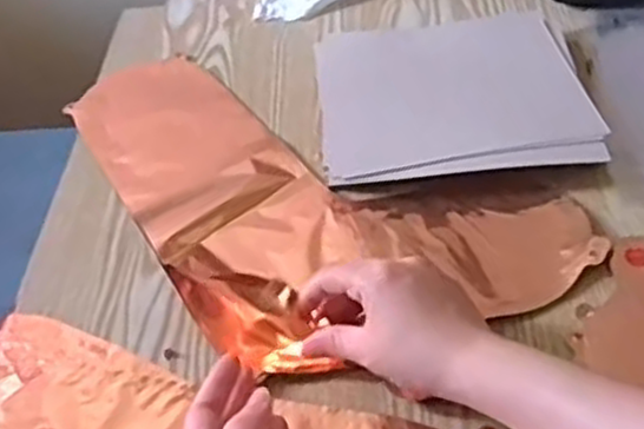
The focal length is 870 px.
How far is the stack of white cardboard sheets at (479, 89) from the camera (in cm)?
68.0
